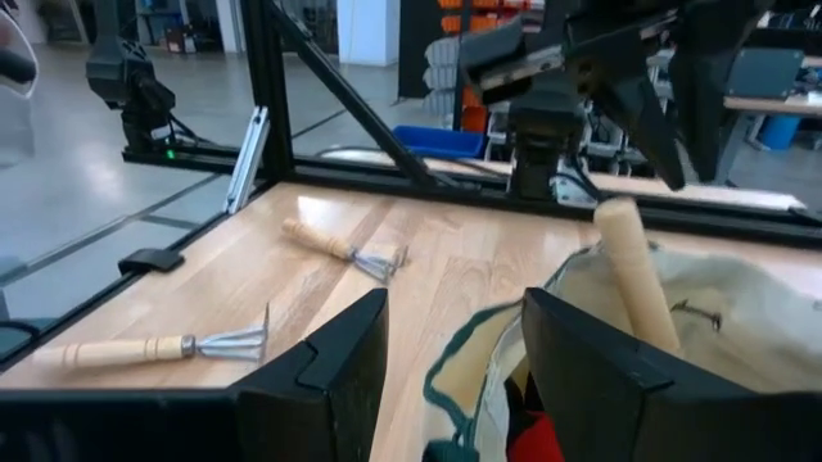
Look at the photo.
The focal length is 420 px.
How far does the hand need to go straight ahead to be even with the wooden tool handle at (x=118, y=352)? -> Around 14.5 cm.
For this image, determine the depth of the beige bag at (x=749, y=322). -> Around 18.5 cm.
Does the beige bag at (x=749, y=322) sit on the left-hand side of the gripper in this picture? Return a boolean. -> False
Relative to my gripper, is the wooden tool handle at (x=118, y=352) on the left or the right? -> Left.
For the beige bag at (x=749, y=322), give the up-or-down offset from the gripper's boresight in the wrist image. -> Down: 4.7 cm.
